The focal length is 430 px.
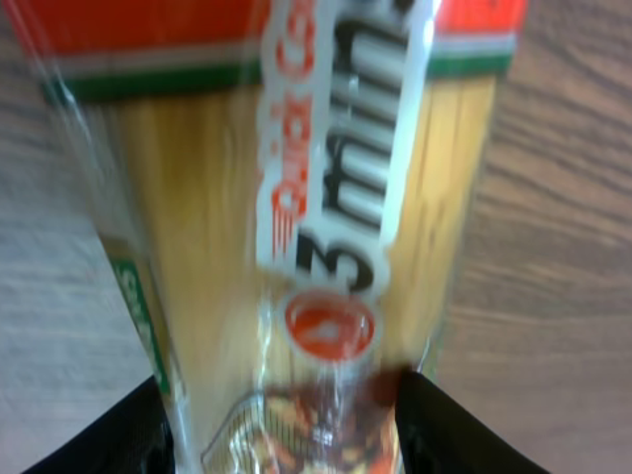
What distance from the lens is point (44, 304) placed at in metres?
0.105

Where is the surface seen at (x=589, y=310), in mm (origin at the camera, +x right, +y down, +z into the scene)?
(118, 32, 190)

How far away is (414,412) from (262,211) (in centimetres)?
4.7

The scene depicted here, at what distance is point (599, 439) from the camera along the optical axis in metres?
0.261

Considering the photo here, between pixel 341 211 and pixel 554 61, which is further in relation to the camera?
pixel 554 61

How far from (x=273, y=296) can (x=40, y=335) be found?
75mm

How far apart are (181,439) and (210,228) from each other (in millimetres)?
45

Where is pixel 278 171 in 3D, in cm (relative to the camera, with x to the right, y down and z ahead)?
(-0.6, -1.1, 7.1)

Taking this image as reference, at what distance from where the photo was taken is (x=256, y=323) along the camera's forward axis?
0.077 metres

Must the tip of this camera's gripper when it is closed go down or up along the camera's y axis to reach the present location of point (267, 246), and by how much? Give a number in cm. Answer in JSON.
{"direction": "up", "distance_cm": 3.3}

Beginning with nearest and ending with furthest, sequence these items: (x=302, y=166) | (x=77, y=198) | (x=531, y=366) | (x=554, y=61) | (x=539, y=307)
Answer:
(x=302, y=166) → (x=77, y=198) → (x=554, y=61) → (x=539, y=307) → (x=531, y=366)

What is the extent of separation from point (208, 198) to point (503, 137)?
0.315 ft

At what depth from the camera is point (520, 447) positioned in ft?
0.763

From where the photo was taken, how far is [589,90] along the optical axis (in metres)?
0.131

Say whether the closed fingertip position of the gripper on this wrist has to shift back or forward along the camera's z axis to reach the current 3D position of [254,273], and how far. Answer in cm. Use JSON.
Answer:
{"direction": "back", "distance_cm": 2.0}

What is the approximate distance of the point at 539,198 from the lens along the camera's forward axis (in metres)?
0.146

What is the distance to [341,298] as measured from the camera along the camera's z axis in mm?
77

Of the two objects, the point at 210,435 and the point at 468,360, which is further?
the point at 468,360

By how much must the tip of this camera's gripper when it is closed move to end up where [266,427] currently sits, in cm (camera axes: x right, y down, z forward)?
(-0.4, 0.3, -1.2)

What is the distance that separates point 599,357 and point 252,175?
0.217m

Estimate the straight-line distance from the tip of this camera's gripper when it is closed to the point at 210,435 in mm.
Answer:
20

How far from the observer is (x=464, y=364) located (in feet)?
0.584

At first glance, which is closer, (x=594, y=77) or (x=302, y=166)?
(x=302, y=166)

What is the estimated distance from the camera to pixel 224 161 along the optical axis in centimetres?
7.0

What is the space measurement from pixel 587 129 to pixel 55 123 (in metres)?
0.151

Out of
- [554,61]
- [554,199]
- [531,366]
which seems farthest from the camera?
[531,366]

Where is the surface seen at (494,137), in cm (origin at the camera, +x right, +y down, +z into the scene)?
(5.2, -2.9, 12.7)
